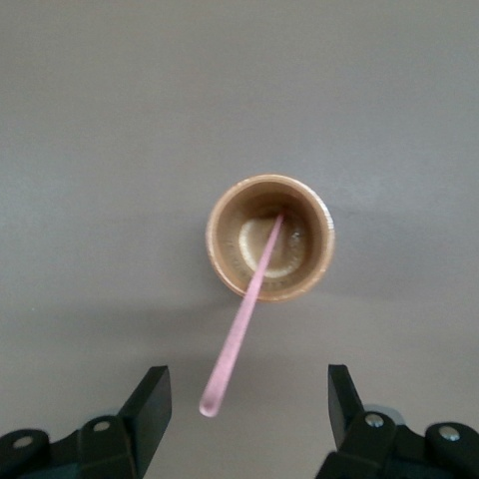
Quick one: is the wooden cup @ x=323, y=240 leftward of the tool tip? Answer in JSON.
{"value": false}
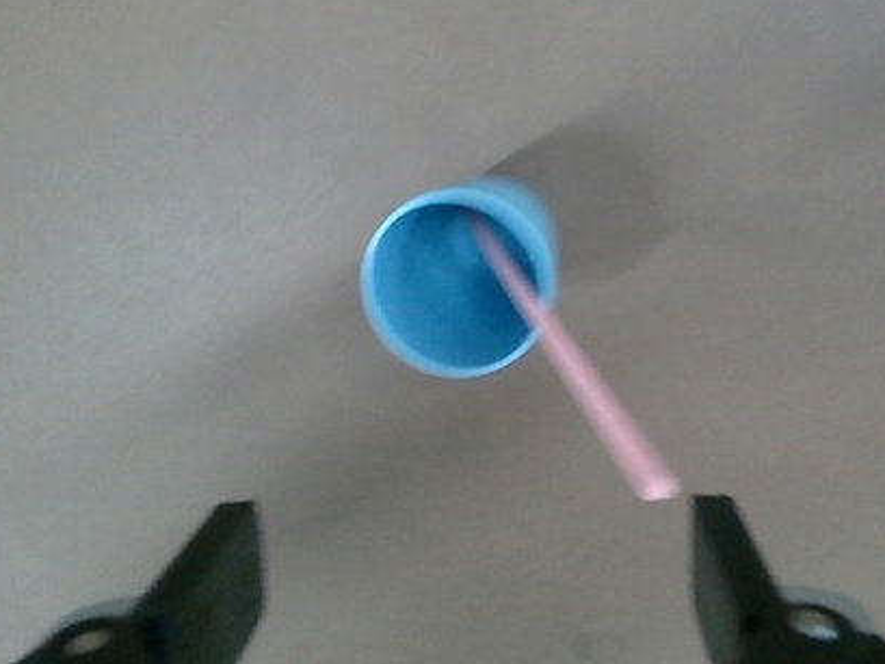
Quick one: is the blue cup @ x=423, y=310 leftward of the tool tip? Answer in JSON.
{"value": true}
